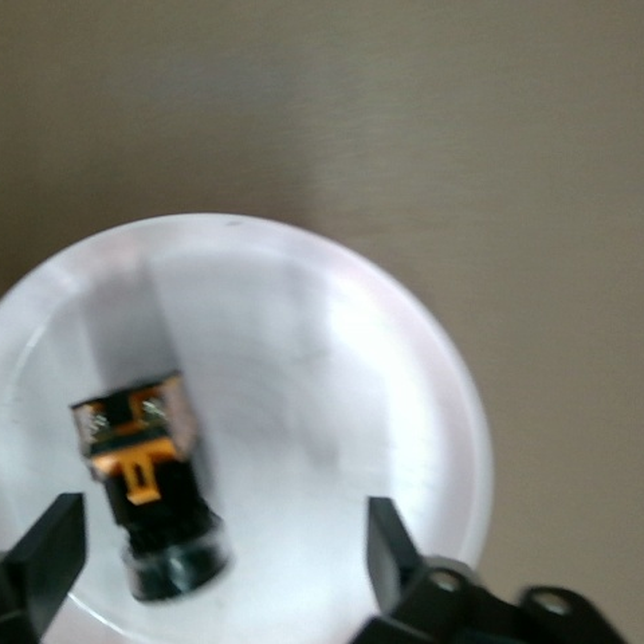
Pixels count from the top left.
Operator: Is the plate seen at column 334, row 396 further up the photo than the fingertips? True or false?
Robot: True
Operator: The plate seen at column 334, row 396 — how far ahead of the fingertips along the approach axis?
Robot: 2.7 centimetres
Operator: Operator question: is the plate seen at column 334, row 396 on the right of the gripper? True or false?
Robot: True
